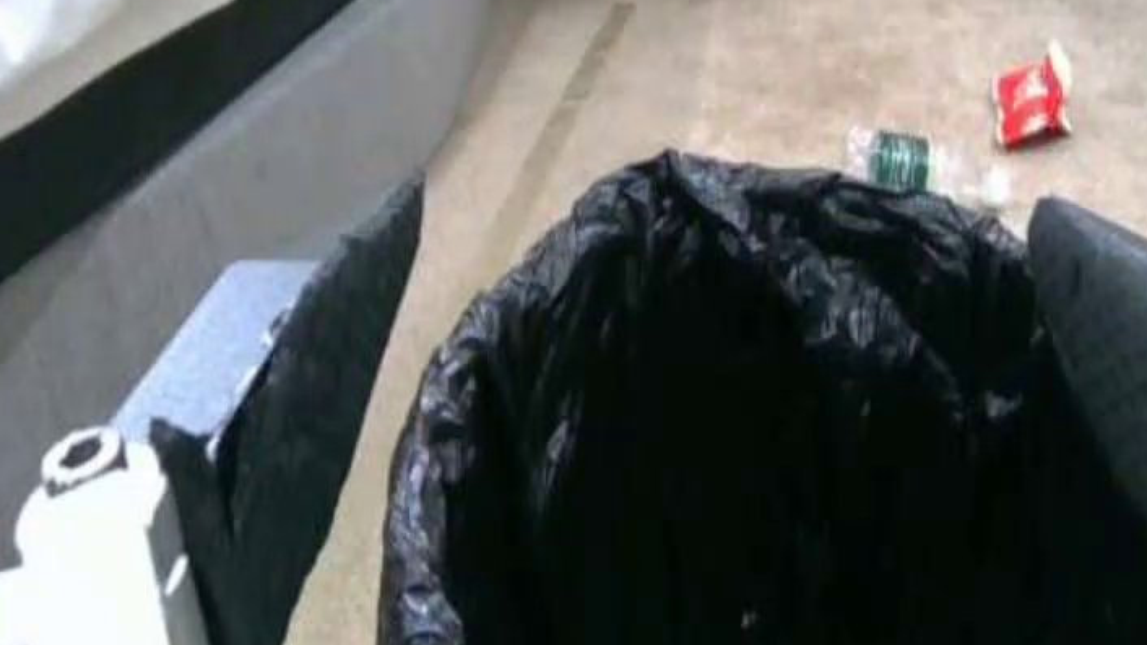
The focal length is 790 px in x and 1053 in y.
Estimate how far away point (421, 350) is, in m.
0.744
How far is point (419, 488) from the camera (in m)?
0.235
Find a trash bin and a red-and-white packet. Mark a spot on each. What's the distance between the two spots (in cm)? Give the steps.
Trash bin: pixel (746, 467), depth ≈ 37.2 cm
Red-and-white packet: pixel (1029, 93), depth ≈ 99.0 cm
Gap in the image plane ≈ 47.0 cm
Depth gap = 99.0 - 37.2 = 61.8 cm
Distance = sqrt(gap in the image plane^2 + depth gap^2) = sqrt(47.0^2 + 61.8^2) = 77.6 cm
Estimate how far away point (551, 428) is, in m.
0.316
